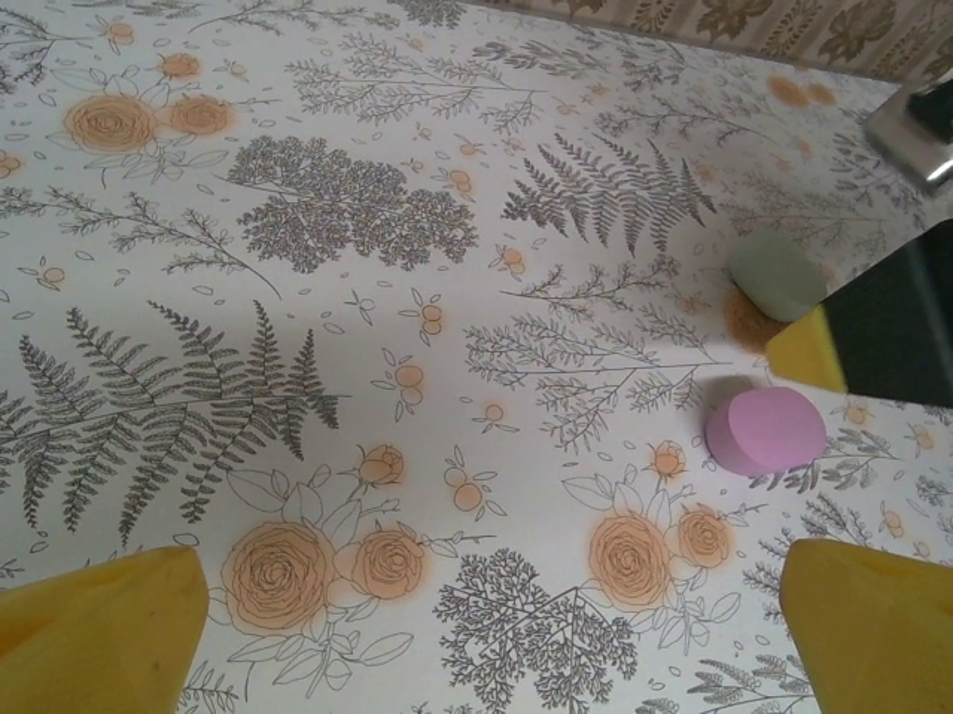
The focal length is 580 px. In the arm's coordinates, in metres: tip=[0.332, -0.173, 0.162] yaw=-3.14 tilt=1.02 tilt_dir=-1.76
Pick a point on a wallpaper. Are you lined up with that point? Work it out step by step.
Wallpaper: pixel (375, 320)
Where the gripper would land if lowered straight down: (376, 644)
Error right in the image: about -0.012 m
Error up in the image: about 0.140 m
Image right, in the arm's axes = (cos(yaw), sin(yaw)) = (cos(-3.14), sin(-3.14)) = (-1.000, -0.002)
Image up, in the arm's axes = (-sin(yaw), cos(yaw)) = (0.002, -1.000)
Move = error right * image right + error up * image up = -0.012 * (-1.000, -0.002) + 0.140 * (0.002, -1.000) = (0.012, -0.140) m
Target = tip + move = (0.332, -0.173) + (0.012, -0.140) = (0.344, -0.313) m
Distance to move = sqrt(0.012^2 + (-0.140)^2) = 0.141 m
Lined up (within 0.02 m)? 0.141 >= 0.02, so no
